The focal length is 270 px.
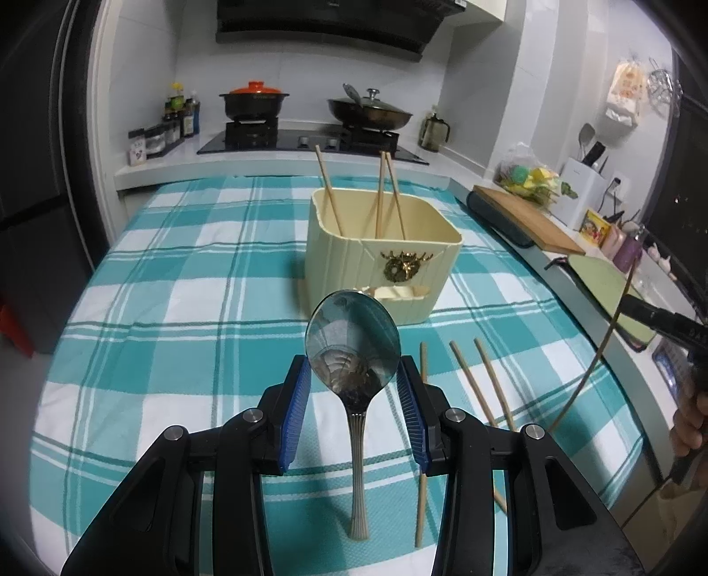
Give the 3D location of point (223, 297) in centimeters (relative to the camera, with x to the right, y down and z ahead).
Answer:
(-16.3, 0.5, 32.1)

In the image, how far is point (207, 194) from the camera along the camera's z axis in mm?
539

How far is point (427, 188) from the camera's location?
2.536 ft

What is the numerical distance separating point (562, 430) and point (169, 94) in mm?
1457

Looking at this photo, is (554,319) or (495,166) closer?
(554,319)

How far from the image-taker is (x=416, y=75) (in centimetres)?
96.6

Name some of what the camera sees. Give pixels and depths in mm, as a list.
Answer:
- checked cloth [177,310]: 289 mm
- spoon [353,355]: 121 mm
- cream holder [383,253]: 250 mm

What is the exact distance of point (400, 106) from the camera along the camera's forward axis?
3.519ft

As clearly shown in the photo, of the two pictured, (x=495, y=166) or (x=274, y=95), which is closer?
(x=274, y=95)

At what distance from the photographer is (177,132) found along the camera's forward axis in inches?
28.25

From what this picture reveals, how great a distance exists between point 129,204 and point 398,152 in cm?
91.4

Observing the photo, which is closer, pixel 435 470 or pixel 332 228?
pixel 435 470

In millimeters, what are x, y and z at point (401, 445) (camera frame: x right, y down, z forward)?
(45, 139, 221)

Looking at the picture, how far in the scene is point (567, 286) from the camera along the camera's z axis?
41.4 cm

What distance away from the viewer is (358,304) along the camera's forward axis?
0.13 metres

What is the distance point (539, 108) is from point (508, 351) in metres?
1.03

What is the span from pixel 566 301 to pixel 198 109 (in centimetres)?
138.6

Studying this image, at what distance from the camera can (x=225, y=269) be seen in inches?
14.21
